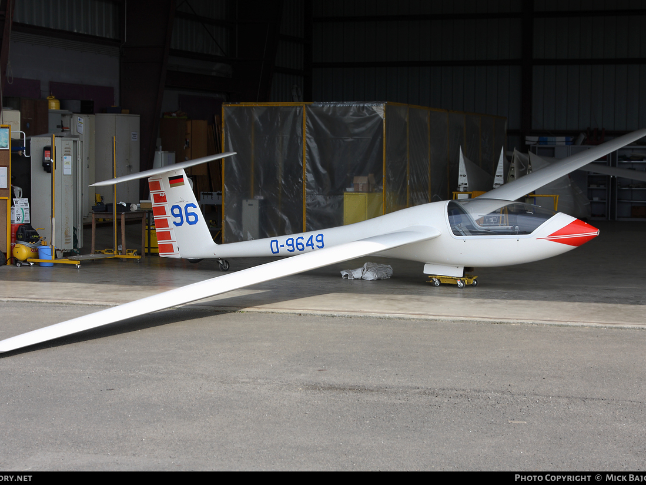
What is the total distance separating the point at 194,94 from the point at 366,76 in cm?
723

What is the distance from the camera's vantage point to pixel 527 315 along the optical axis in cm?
781

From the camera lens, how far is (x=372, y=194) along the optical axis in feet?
41.8

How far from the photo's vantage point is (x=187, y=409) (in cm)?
480

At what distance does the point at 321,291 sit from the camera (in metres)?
9.49

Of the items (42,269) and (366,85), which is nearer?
(42,269)

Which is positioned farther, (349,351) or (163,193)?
(163,193)

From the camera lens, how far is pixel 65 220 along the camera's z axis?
12313mm

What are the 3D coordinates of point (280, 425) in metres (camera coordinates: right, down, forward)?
(-0.27, 1.18, 4.51)

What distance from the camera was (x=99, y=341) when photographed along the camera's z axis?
675 centimetres

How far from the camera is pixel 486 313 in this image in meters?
7.90

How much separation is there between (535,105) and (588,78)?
1.92 meters

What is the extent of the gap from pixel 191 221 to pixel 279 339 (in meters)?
3.70

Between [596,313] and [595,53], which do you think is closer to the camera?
[596,313]

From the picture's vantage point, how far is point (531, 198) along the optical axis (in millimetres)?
17222

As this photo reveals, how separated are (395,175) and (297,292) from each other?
14.8 ft

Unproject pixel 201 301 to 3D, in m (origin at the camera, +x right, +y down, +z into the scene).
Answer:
(-1.53, 0.74, 8.77)

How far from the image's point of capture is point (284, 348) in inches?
254

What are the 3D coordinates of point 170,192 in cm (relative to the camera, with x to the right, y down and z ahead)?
(-214, -70, 979)

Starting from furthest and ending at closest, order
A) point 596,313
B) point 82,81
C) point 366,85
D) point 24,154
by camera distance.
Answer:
point 366,85
point 82,81
point 24,154
point 596,313

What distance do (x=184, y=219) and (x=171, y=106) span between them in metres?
12.1

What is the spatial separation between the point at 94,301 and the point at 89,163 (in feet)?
29.8

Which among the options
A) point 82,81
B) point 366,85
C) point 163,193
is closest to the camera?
point 163,193
